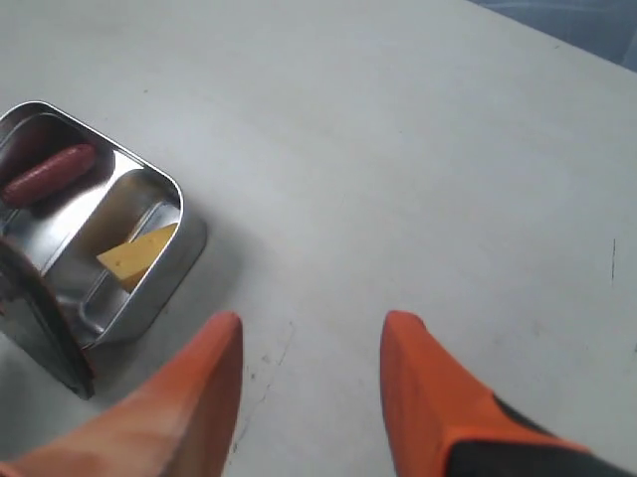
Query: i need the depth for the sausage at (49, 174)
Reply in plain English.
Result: Measured from the camera, the sausage at (49, 174) is 44.5cm away.
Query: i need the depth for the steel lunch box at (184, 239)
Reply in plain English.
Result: The image puts the steel lunch box at (184, 239) at a depth of 38.7cm.
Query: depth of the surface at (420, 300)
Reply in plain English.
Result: The image puts the surface at (420, 300) at a depth of 36.4cm.
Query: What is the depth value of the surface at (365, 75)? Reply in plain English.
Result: From the viewpoint of this photo, the surface at (365, 75) is 45.1cm away.
